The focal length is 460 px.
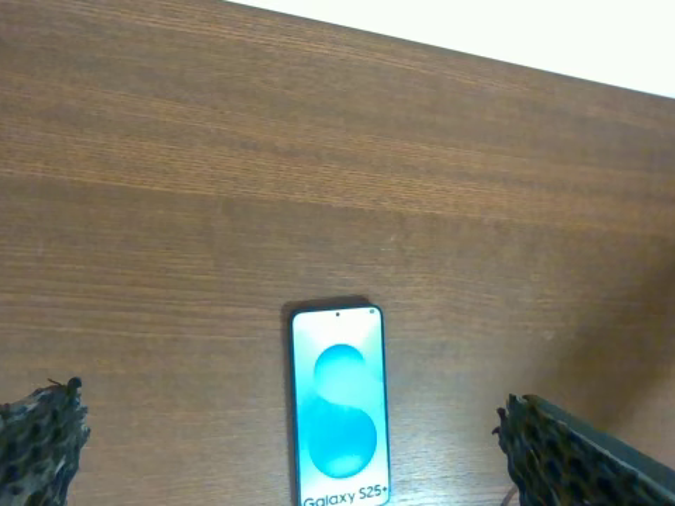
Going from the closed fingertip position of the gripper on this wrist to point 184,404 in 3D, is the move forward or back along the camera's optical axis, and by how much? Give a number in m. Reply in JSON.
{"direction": "forward", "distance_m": 0.222}

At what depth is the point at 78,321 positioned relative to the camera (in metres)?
0.294

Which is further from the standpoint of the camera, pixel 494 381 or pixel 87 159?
pixel 494 381

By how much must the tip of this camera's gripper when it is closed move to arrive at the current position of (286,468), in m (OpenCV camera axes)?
(-0.030, 0.129, 0.246)

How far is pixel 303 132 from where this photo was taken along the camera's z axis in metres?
0.359

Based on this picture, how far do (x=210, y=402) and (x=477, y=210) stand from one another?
0.276 meters

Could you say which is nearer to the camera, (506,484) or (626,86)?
(506,484)

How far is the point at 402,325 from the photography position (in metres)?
0.383

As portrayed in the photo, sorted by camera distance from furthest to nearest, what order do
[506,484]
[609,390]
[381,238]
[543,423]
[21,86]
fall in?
1. [609,390]
2. [506,484]
3. [381,238]
4. [21,86]
5. [543,423]

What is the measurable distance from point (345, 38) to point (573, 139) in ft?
0.810

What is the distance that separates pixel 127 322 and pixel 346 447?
18.7 centimetres

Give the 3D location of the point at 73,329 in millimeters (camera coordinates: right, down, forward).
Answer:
(-177, 51, 292)

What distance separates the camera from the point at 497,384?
415mm

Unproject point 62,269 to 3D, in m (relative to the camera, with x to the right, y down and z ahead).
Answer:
(-0.184, 0.011, 0.292)

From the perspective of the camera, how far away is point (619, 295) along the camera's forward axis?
473 millimetres

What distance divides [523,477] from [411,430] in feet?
1.000

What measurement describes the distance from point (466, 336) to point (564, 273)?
12.5 centimetres

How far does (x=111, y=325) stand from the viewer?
301mm

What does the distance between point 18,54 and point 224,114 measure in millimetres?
140

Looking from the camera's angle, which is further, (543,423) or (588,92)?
(588,92)

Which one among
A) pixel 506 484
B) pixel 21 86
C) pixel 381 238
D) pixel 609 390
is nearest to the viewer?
pixel 21 86

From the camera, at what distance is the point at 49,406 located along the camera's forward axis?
7.9 cm

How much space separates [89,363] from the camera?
0.295 meters

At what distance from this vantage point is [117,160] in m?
0.307

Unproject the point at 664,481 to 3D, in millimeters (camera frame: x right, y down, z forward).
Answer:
(47, 33, 69)

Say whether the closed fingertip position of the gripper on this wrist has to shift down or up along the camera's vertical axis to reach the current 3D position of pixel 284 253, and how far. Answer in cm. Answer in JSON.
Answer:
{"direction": "up", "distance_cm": 3.3}

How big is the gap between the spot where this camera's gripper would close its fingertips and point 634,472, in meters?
0.058
